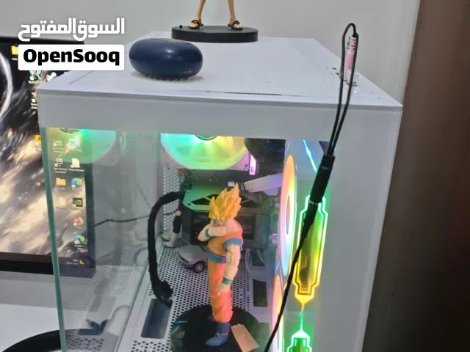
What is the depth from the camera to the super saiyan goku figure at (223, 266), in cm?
50.6
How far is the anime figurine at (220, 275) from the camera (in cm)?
50.6
